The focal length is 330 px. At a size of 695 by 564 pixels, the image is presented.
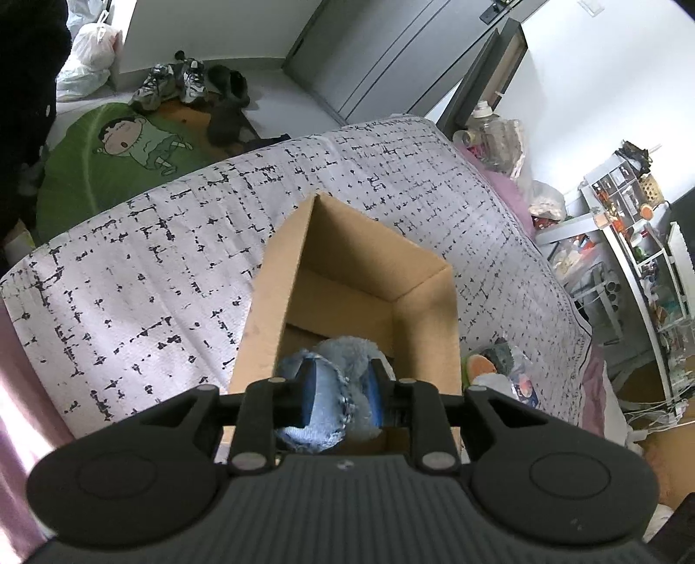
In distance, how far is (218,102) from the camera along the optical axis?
3.258 ft

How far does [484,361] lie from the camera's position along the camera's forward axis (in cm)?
37.0

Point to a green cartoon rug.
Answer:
[113,148]

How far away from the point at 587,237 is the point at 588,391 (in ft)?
2.118

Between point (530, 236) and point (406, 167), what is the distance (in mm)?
432

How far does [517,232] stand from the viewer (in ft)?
2.334

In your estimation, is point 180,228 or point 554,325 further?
point 554,325

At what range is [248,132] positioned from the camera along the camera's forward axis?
3.414 ft

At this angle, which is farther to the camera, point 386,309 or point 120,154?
point 120,154

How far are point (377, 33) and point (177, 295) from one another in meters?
1.447

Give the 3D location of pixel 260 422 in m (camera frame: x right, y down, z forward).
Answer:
(-0.021, 0.034, 0.075)

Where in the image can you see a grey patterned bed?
(143, 278)

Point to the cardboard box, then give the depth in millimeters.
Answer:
(426, 330), 303 millimeters

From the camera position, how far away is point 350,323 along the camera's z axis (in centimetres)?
32.6

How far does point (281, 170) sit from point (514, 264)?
52.2cm

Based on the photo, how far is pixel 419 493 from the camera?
5.0 centimetres

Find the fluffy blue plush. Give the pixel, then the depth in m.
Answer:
(348, 347), 0.236 m

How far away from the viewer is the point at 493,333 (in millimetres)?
447

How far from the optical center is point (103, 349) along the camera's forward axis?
19.2cm

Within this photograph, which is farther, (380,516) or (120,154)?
(120,154)

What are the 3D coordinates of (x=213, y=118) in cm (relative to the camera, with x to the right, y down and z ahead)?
(-45.6, -59.7, 94.8)
